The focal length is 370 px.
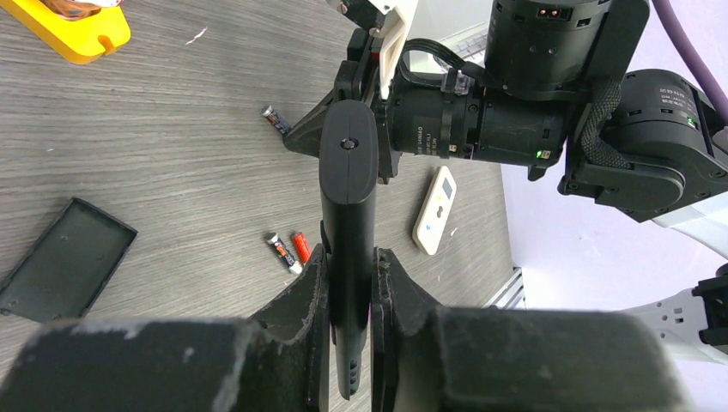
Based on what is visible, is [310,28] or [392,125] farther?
[310,28]

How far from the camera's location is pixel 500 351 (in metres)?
0.033

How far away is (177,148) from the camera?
9.85 inches

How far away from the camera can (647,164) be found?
20.1 cm

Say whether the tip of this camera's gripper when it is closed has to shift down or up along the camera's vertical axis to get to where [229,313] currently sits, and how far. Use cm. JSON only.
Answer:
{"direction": "down", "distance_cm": 6.0}

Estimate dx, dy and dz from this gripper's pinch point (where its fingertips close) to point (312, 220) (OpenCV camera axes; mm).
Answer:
(-45, -6, 198)

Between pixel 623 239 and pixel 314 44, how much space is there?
27.61 inches

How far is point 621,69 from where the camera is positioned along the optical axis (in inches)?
7.35

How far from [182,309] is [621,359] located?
26.2 cm

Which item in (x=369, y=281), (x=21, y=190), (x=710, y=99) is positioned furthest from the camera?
(x=710, y=99)

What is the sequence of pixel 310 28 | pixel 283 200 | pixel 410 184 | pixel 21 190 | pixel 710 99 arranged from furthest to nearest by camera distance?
pixel 410 184
pixel 310 28
pixel 283 200
pixel 710 99
pixel 21 190

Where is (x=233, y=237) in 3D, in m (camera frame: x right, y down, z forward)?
(-0.098, 0.023, 0.279)

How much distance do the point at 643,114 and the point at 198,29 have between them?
0.972 ft

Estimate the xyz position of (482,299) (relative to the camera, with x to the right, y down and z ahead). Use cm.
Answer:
(21.2, 16.6, 66.6)

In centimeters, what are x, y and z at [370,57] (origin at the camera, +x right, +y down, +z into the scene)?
(0.4, -9.3, 23.1)

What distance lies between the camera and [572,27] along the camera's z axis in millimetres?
170

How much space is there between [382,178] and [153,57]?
177 mm

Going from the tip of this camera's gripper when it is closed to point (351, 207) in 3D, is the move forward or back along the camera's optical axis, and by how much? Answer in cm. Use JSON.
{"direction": "back", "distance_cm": 6.1}

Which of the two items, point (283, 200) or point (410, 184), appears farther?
point (410, 184)

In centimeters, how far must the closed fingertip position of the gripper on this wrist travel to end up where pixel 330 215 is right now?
5.9

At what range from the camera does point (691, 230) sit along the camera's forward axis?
0.783ft

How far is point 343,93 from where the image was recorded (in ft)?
0.751

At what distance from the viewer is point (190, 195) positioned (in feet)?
0.836

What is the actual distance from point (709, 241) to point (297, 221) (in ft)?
0.994

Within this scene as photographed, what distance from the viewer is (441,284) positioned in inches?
21.40

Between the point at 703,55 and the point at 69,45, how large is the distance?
0.864 meters

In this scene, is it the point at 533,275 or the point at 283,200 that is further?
the point at 533,275
